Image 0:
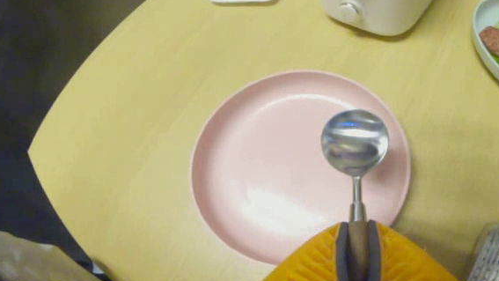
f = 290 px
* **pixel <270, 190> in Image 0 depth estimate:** 27.6 cm
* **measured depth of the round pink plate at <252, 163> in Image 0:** 29.2 cm
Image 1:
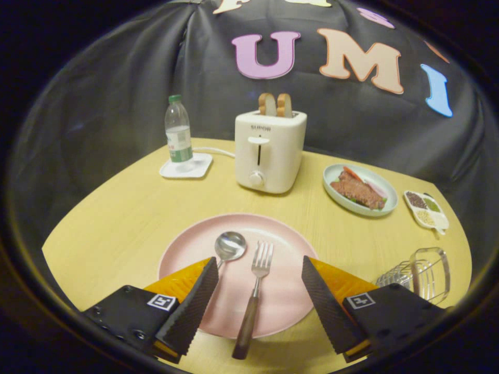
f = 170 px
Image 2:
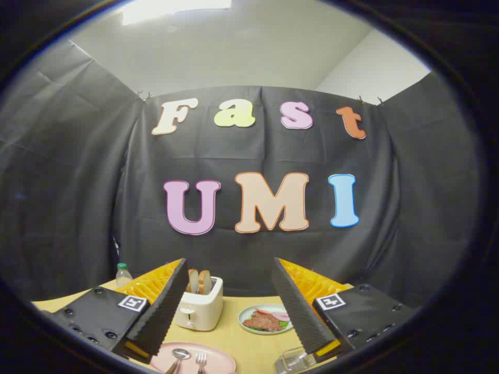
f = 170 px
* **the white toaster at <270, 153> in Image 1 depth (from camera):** 29.6 cm
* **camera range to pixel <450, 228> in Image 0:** 20.6 cm
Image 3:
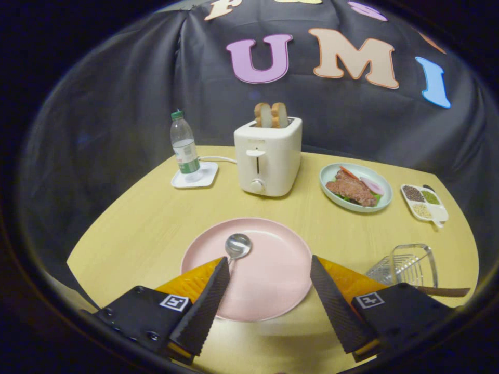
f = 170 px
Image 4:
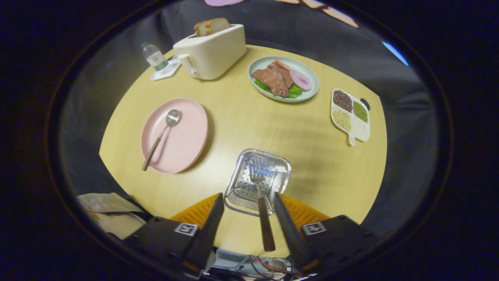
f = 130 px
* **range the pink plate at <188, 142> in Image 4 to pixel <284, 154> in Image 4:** 22.3 cm
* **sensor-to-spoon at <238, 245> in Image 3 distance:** 27.5 cm
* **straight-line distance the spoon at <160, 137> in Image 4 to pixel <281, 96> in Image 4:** 31.0 cm
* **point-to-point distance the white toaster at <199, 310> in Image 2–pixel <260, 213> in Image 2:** 53.1 cm
